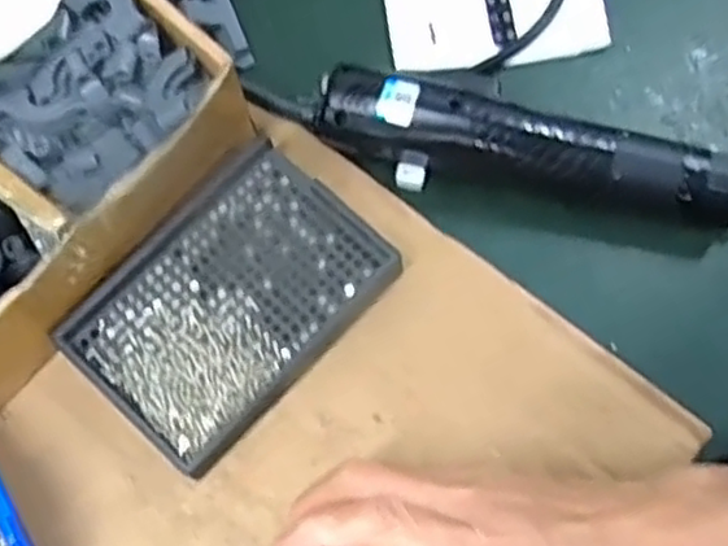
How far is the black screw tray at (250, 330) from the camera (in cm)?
38.2
